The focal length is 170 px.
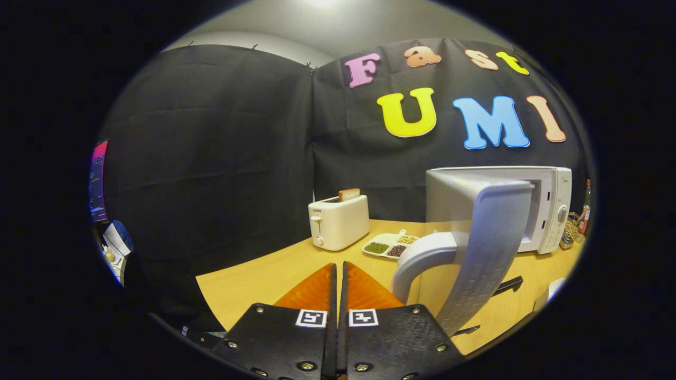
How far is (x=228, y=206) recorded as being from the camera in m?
0.663

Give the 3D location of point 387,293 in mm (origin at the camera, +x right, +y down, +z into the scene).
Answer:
(28, 71, 91)

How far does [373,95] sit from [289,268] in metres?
1.013

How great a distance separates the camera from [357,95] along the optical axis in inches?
33.42

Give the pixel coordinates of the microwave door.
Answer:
(486,248)

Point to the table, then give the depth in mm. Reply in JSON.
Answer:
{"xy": [253, 280], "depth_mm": 351}

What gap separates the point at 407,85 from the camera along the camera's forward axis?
697 millimetres

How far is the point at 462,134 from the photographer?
1.949ft

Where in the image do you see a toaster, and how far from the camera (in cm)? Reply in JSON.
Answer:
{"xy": [338, 221], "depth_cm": 49.3}

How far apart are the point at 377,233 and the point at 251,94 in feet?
3.315

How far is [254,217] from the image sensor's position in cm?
76.0

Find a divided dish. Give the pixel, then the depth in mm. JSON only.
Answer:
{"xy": [387, 245], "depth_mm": 485}

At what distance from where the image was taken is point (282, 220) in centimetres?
87.4

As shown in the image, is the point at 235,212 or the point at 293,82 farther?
the point at 293,82

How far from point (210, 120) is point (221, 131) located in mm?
95

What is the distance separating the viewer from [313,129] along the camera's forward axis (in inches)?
39.10

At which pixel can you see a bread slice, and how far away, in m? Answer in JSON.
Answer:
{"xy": [348, 194], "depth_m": 0.559}

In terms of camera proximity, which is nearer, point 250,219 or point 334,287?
point 334,287

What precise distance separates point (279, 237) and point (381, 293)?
33.89 inches

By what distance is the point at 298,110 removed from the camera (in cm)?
91.3

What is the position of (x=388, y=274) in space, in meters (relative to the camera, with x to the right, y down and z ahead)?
(0.102, 0.196, 0.338)

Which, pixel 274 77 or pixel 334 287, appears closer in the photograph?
pixel 334 287
